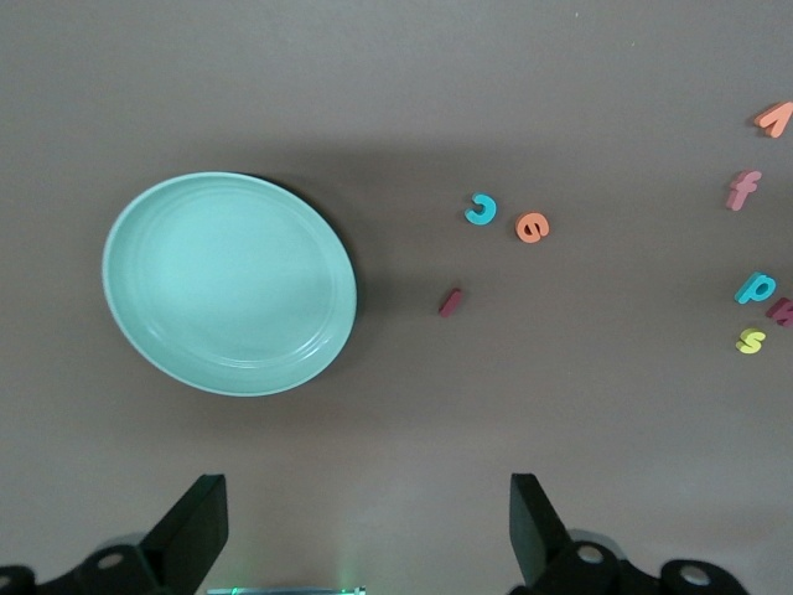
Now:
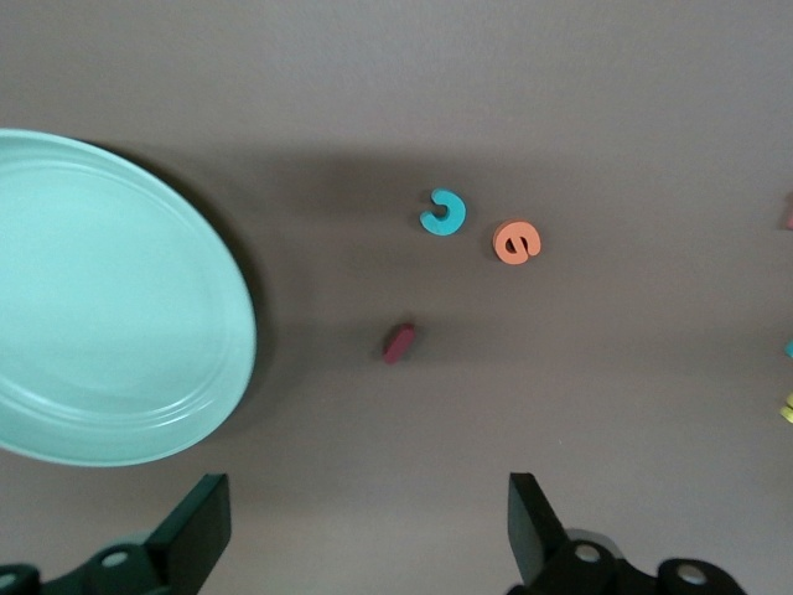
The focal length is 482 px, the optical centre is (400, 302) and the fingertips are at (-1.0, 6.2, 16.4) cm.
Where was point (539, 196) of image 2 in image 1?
[546, 193]
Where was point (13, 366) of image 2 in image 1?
[190, 330]
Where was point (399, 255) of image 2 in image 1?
[450, 240]
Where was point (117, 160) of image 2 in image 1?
[258, 181]
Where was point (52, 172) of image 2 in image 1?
[218, 196]
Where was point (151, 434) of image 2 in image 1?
[280, 372]
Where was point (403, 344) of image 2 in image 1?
[454, 303]
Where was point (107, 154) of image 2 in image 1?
[252, 178]
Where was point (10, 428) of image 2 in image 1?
[186, 371]
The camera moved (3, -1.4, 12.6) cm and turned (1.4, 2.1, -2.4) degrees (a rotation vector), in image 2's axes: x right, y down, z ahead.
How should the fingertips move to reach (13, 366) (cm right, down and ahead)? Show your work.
In image 1: (190, 330)
Lens distortion: small
Corrected for the turn = (190, 330) rotated by (-1.4, -2.1, 2.4) degrees = (167, 333)
Disparity in x = 167 - 13 = 154 px
Pixels from centre = 167 - 400 = -233 px
Depth = (focal length * move right - pixels from centre * move ahead) / disparity = (482 * 3 - (-233) * 12.6) / 154 = (1446 - (-2935.8)) / 154 = 4381.8 / 154 = 28.5 cm
Right of the camera: about -23.2 cm
Down from the camera: about 3.8 cm
From the fingertips = (right, down, depth) - fingertips = (-23.2, 3.8, 28.5) - (-1.0, 6.2, 16.4) = (-22.2, -2.4, 12.1) cm
Would the fingertips close on that exact spot? no
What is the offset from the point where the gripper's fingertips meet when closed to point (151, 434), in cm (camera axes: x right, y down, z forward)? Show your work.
In image 1: (280, 372)
Lens distortion: small
Corrected for the turn = (280, 372) rotated by (-1.4, -2.1, 2.4) degrees = (257, 379)
Disparity in x = 257 - 151 = 106 px
Pixels from centre = 257 - 400 = -143 px
Depth = (focal length * move right - pixels from centre * move ahead) / disparity = (482 * 3 - (-143) * 12.6) / 106 = (1446 - (-1801.8)) / 106 = 3247.8 / 106 = 30.6 cm
Right of the camera: about -15.9 cm
Down from the camera: about 8.5 cm
From the fingertips = (right, down, depth) - fingertips = (-15.9, 8.5, 30.6) - (-1.0, 6.2, 16.4) = (-14.9, 2.3, 14.2) cm
Would the fingertips close on that exact spot? no
